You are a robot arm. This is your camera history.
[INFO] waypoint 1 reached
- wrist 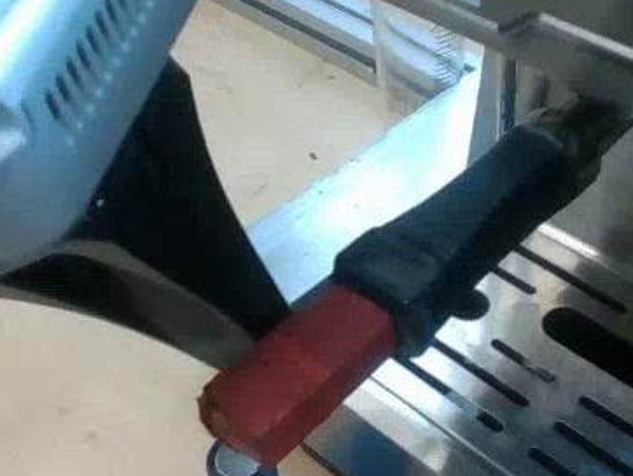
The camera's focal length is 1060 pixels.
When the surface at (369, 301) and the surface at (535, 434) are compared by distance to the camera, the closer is the surface at (369, 301).
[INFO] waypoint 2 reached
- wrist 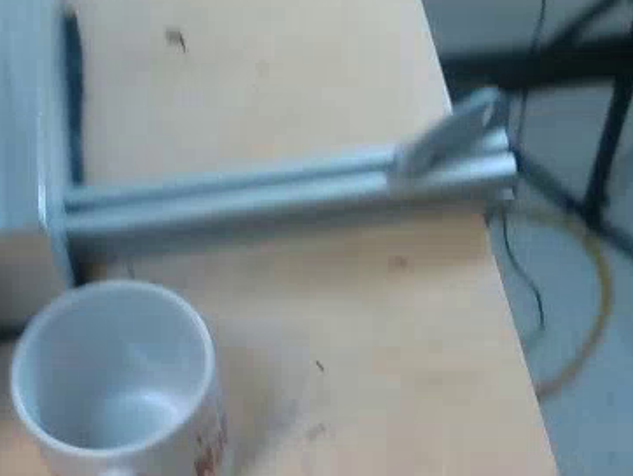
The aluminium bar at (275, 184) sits 56.0 cm from the camera.
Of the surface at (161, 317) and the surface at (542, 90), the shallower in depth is the surface at (161, 317).
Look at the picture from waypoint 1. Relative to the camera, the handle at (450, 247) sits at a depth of 26.1 cm.
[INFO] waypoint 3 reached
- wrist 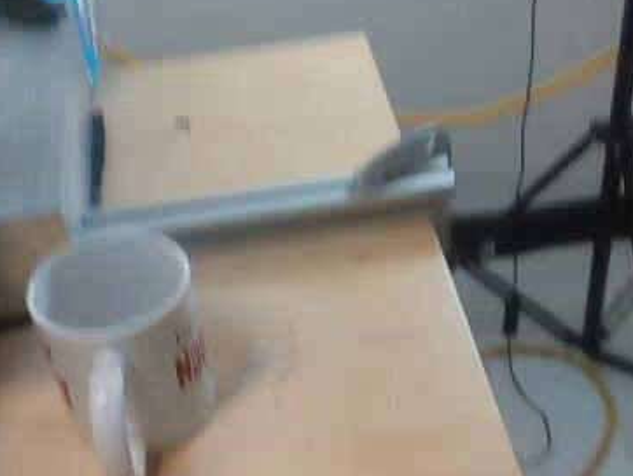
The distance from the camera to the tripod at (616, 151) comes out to 130.1 cm.
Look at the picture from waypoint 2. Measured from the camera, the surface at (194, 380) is 46.7 cm away.
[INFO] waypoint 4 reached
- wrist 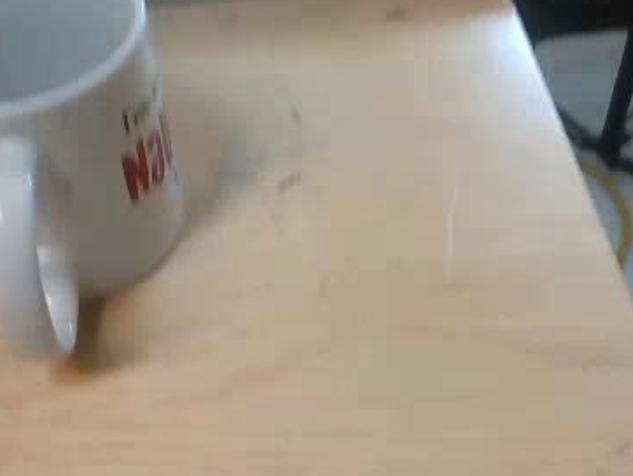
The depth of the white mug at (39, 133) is 30.2 cm.
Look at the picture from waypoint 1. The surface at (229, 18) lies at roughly 71.5 cm from the camera.
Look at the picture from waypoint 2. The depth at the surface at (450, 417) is 51.0 cm.
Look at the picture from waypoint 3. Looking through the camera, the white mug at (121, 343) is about 49.7 cm away.
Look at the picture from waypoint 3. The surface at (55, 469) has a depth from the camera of 55.3 cm.
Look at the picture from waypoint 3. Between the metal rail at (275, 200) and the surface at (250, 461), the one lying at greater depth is the metal rail at (275, 200).
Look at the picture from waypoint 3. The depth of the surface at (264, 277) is 65.8 cm.
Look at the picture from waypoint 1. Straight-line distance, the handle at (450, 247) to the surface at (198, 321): 6.4 cm.
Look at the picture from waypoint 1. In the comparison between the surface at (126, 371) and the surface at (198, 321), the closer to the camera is the surface at (198, 321).
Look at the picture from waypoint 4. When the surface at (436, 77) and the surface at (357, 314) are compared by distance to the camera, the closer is the surface at (357, 314).
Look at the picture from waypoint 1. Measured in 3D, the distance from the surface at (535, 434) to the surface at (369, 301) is 16.4 cm.
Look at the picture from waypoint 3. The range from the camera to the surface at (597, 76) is 156.7 cm.
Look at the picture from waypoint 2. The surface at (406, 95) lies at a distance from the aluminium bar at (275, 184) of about 12.0 cm.
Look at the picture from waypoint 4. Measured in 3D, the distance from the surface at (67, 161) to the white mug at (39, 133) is 1.5 cm.
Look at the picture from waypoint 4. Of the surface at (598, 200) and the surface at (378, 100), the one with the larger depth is the surface at (598, 200).
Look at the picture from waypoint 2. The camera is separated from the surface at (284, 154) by 61.0 cm.
